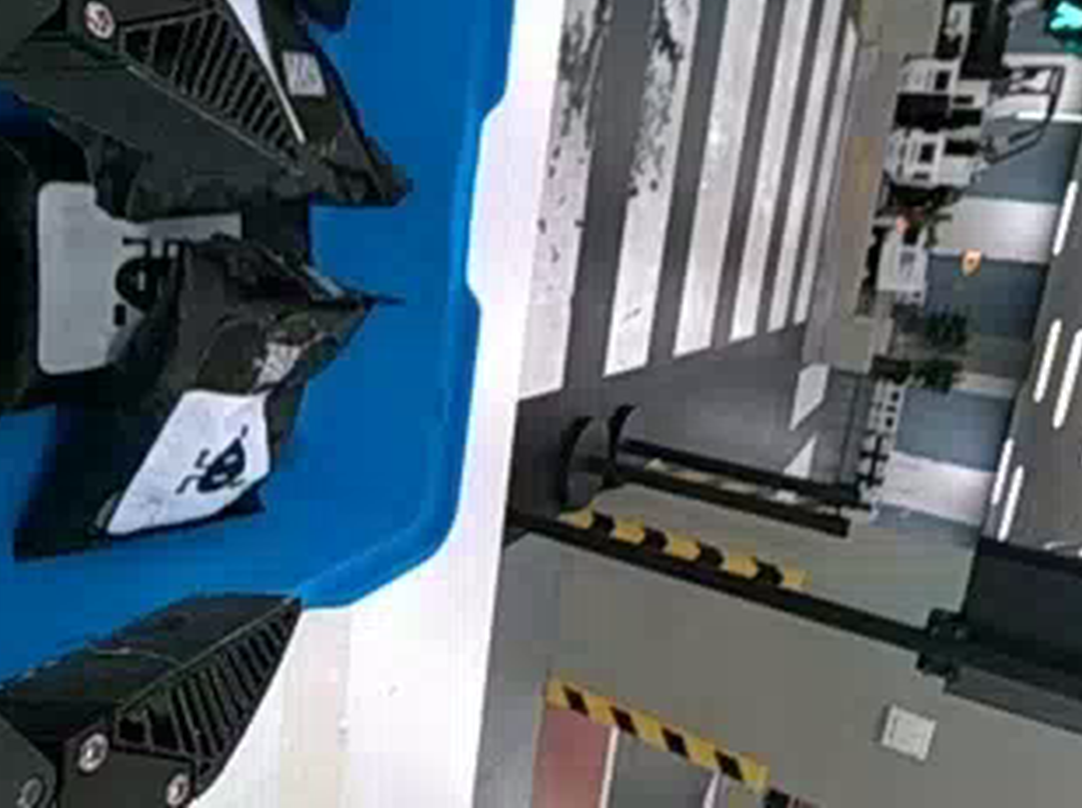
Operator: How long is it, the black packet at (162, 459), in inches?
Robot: around 4.3 in
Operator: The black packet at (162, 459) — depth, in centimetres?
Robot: around 23.8 cm
